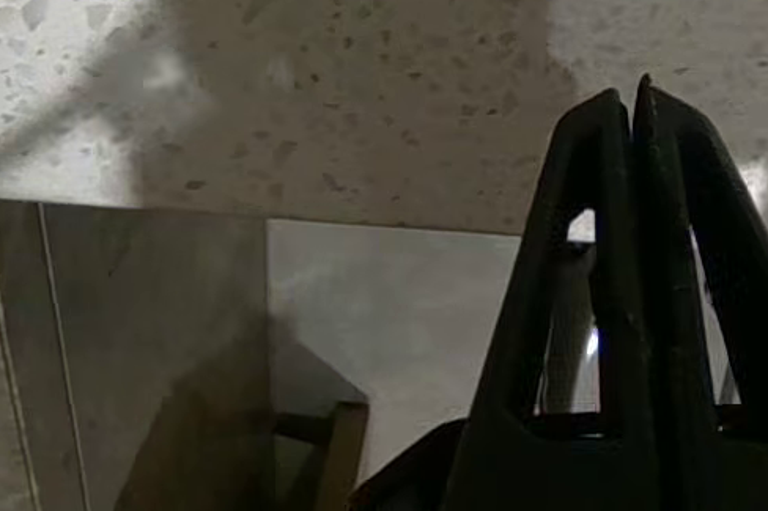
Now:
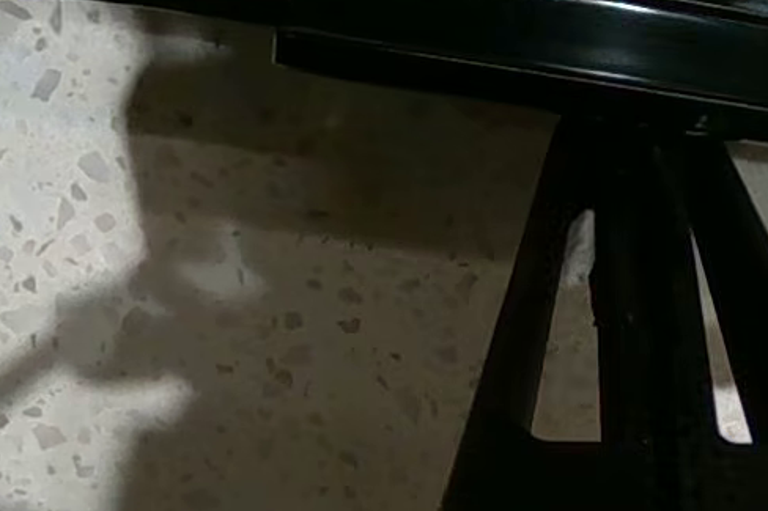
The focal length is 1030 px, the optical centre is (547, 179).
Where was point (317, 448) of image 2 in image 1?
out of view
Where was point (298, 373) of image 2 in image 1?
out of view
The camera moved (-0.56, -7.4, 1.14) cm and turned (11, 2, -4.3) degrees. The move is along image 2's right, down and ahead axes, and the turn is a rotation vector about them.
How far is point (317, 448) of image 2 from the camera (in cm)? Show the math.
Match in image 1: out of view, so can't triangulate
Depth by eye: about 17.6 cm
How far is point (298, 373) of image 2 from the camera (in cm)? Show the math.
Match in image 1: out of view, so can't triangulate
Depth by eye: about 17.2 cm
